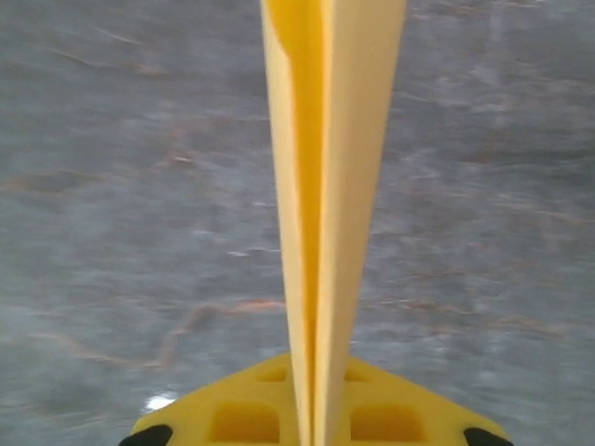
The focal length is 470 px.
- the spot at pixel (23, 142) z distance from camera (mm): 328
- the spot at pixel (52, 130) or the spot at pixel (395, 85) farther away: spot at pixel (52, 130)
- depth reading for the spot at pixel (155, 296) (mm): 279
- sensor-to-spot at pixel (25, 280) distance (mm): 308
